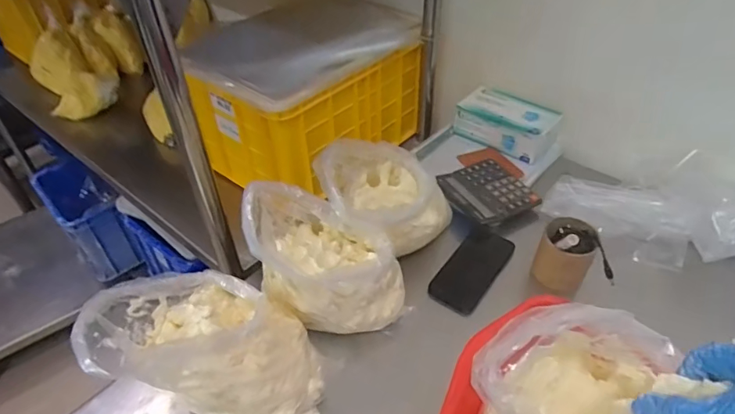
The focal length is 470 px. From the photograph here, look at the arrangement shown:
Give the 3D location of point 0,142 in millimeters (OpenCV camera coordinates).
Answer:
(-1635, -288, 2133)

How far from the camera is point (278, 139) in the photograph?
905 millimetres

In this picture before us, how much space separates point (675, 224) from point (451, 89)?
0.65 metres

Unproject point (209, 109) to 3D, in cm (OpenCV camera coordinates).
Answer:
(-34.3, -21.2, 104.2)

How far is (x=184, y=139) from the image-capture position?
689 millimetres

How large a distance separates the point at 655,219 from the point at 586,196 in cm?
11.7

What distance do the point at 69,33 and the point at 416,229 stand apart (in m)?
1.48

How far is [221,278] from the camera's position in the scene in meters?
0.62

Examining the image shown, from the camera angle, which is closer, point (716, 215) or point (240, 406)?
point (240, 406)

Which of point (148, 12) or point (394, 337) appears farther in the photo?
point (394, 337)

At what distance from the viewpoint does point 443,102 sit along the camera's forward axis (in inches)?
49.69

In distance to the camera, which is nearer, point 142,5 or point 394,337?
point 142,5

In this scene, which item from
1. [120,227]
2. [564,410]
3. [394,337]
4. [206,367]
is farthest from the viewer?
[120,227]

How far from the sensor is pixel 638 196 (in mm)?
814

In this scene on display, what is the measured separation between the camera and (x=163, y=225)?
1.30 metres

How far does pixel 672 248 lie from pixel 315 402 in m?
0.63

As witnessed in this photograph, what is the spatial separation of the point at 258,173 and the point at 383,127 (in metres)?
0.32

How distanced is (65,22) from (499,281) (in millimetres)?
1624

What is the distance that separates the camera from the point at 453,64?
4.059 ft

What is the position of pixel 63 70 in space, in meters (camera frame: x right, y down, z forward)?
(-0.962, -0.433, 1.524)

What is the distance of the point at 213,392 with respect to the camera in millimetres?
515

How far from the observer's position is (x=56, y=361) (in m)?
1.67

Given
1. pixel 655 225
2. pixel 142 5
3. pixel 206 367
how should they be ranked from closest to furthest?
pixel 206 367
pixel 142 5
pixel 655 225
